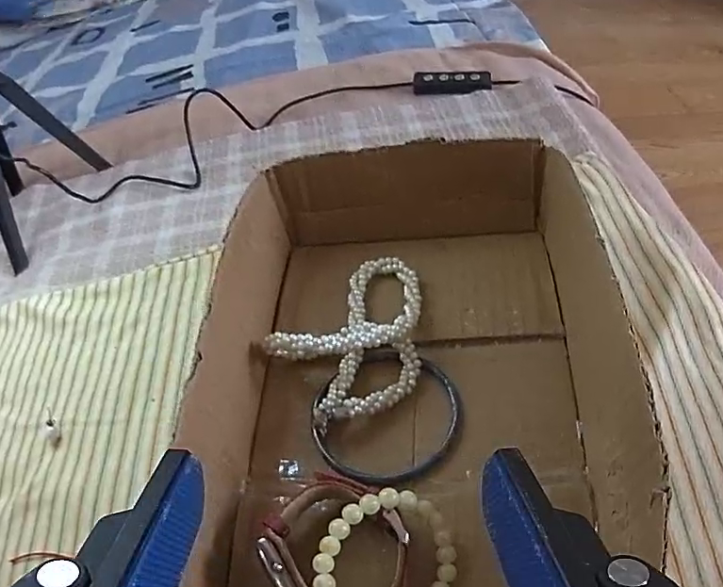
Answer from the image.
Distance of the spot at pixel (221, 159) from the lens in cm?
Approximately 45.4 cm.
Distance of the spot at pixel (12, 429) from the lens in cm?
Approximately 29.4 cm.
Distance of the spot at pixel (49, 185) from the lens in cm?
Approximately 48.0 cm.
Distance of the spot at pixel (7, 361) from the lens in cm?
Approximately 33.0 cm.
